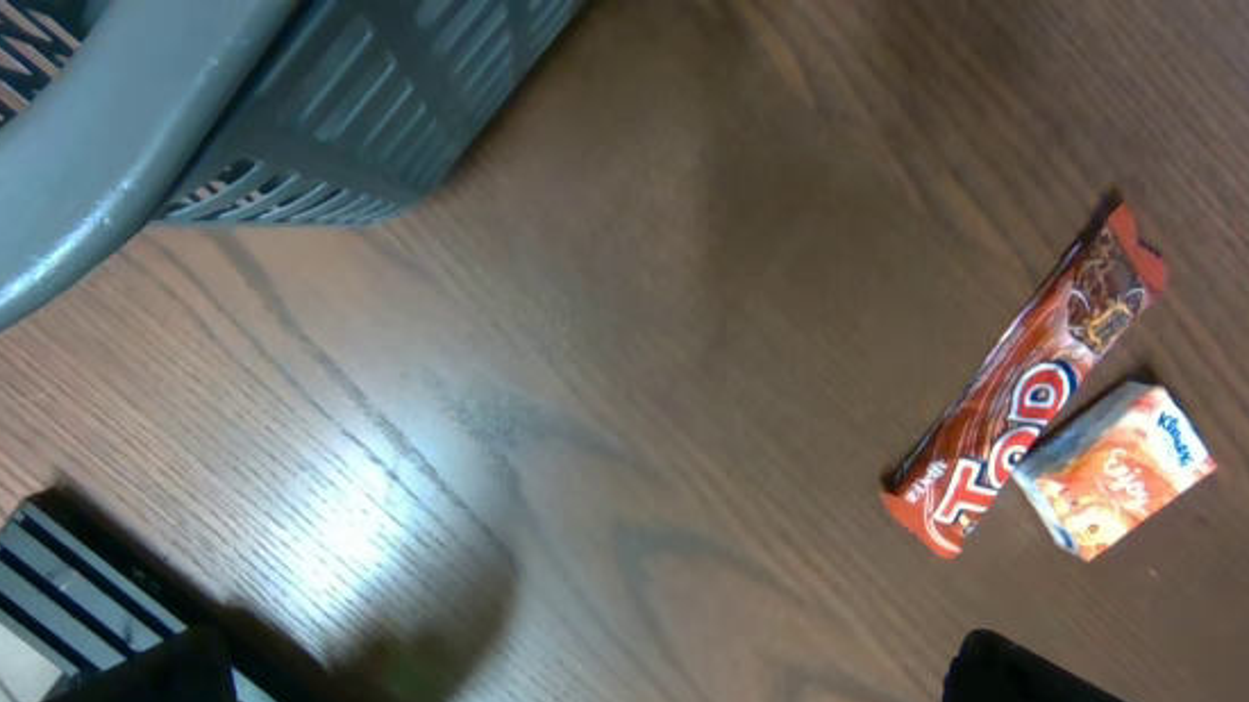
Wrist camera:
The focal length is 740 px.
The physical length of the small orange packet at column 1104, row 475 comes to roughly 7.7 cm.
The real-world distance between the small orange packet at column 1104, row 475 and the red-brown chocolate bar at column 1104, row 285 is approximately 8.8 cm.
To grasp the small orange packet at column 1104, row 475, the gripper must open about 5.3 cm.
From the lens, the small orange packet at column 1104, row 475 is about 33.4 cm away.
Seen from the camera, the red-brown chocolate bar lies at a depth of 33.6 cm.
